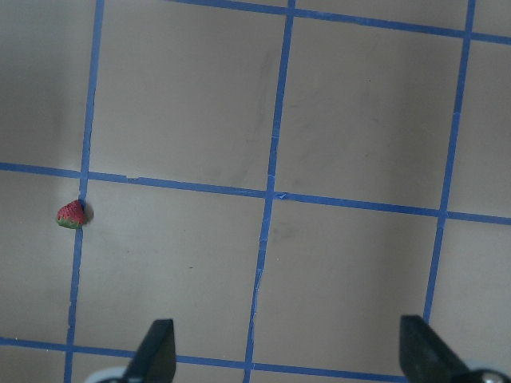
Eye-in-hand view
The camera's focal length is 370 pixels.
### Before grasping the strawberry at (69, 215), should you move the gripper right?
No.

### What's the approach-axis offset to the strawberry at (69, 215) from the fingertips, in millimetres?
Around 300 millimetres.

